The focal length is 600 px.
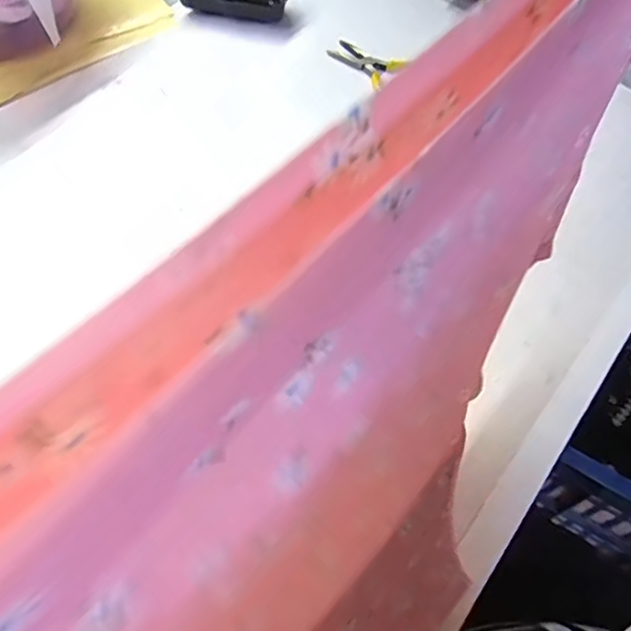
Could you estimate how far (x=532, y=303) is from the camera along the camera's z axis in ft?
1.48

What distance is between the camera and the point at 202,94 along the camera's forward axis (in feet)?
1.84

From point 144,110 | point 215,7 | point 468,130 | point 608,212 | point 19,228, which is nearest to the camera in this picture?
point 468,130

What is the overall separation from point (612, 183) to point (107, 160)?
574 millimetres

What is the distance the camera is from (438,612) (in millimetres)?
318

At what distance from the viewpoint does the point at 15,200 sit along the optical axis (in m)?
0.48

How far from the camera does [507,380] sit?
16.94 inches

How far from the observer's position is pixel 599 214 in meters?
0.76

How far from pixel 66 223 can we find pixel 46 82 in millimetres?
168

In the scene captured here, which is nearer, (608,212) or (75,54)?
(75,54)

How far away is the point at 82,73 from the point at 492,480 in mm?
502

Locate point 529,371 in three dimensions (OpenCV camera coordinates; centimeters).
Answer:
(15.7, 4.1, 43.9)

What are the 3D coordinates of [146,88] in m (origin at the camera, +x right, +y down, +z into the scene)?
(-0.159, -0.215, 0.560)

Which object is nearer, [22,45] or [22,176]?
[22,176]

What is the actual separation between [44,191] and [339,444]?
1.413ft

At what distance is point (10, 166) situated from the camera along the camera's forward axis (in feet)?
1.61

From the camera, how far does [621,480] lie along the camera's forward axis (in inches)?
28.32

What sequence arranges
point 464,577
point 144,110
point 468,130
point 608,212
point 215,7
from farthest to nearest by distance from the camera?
point 608,212
point 215,7
point 144,110
point 464,577
point 468,130

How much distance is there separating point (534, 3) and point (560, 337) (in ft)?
1.20

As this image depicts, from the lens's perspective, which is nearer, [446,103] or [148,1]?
[446,103]

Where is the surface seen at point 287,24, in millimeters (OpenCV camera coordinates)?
(-29, -303, 613)

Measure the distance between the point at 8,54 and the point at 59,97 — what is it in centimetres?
7.1

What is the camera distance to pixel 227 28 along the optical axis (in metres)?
0.61
